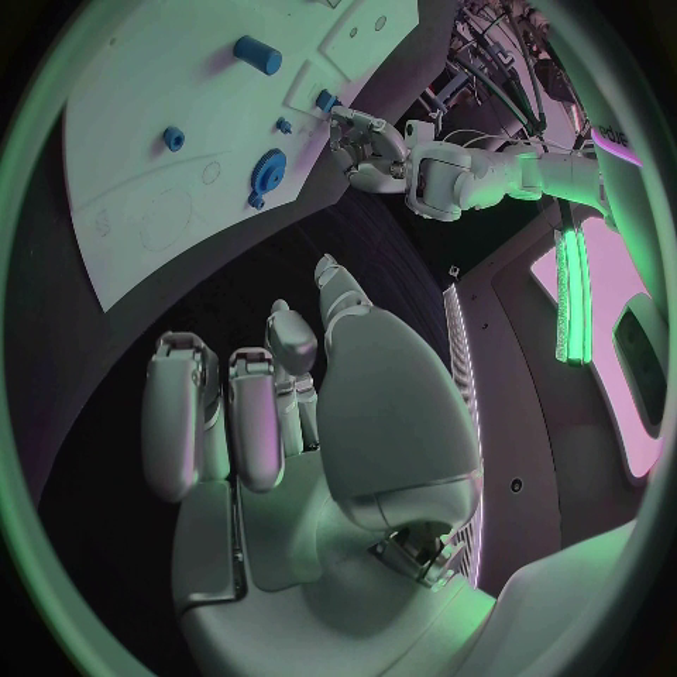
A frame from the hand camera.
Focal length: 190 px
<question>The surface at (279, 191) — depth? (in cm)</question>
<answer>31.1cm</answer>
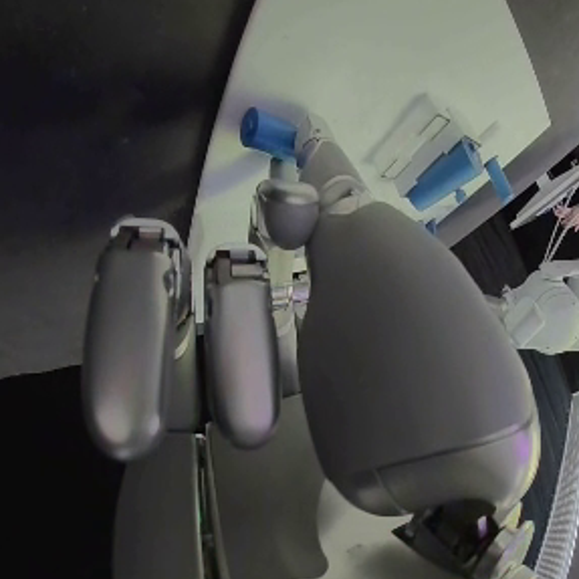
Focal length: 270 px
<question>The surface at (497, 65) — depth? (in cm)</question>
<answer>11.6cm</answer>
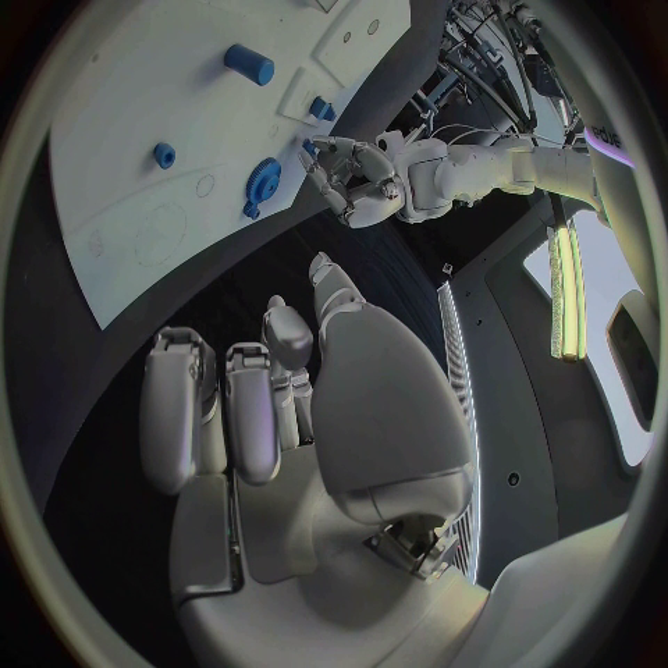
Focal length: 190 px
<question>The surface at (427, 284) — depth? (in cm)</question>
<answer>257.9cm</answer>
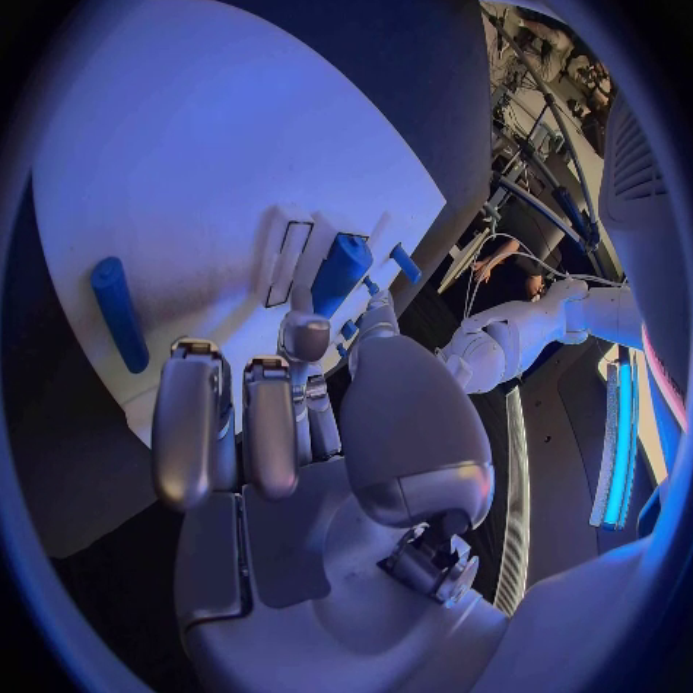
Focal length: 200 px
<question>The surface at (307, 130) — depth? (in cm)</question>
<answer>7.3cm</answer>
